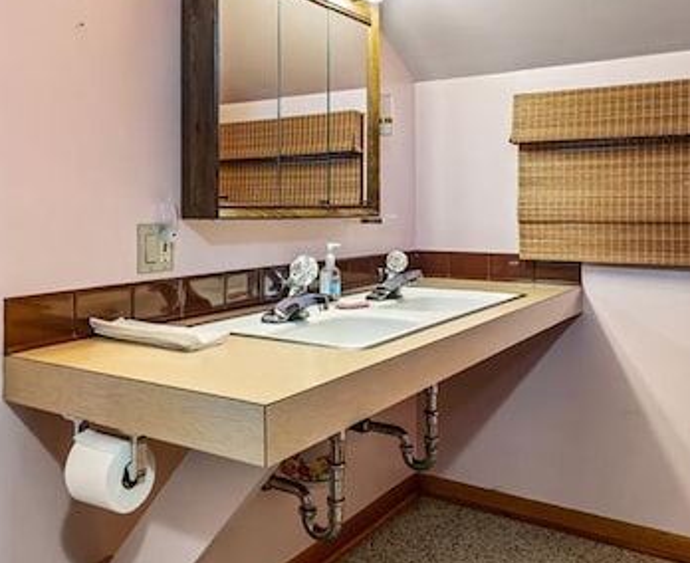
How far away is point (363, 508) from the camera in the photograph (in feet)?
8.34

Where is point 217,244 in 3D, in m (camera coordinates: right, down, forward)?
(-0.34, -0.10, 1.81)

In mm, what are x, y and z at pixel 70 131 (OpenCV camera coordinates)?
(-573, -314, 1408)

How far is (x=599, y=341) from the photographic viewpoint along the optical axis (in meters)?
2.41

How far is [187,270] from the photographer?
1726mm

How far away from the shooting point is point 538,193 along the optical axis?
2408 millimetres

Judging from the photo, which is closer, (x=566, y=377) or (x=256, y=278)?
(x=256, y=278)

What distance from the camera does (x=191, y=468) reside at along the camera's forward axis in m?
1.50

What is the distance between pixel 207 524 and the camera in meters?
1.47

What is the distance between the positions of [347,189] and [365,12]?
59 cm

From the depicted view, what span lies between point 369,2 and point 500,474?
69.9 inches

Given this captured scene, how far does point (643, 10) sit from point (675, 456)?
144 centimetres

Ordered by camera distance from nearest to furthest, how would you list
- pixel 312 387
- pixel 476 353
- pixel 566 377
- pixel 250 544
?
pixel 312 387
pixel 476 353
pixel 250 544
pixel 566 377

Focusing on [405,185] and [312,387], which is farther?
[405,185]

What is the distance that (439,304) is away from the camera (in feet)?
6.88

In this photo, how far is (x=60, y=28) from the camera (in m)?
1.37

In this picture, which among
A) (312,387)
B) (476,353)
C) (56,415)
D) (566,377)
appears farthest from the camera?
(566,377)

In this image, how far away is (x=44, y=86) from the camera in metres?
1.35

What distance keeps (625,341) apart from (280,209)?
1282 millimetres

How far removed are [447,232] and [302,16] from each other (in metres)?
1.06

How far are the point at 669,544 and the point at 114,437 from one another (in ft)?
6.33

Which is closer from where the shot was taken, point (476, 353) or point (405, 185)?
point (476, 353)

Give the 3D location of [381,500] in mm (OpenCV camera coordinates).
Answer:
(134, 793, 2638)
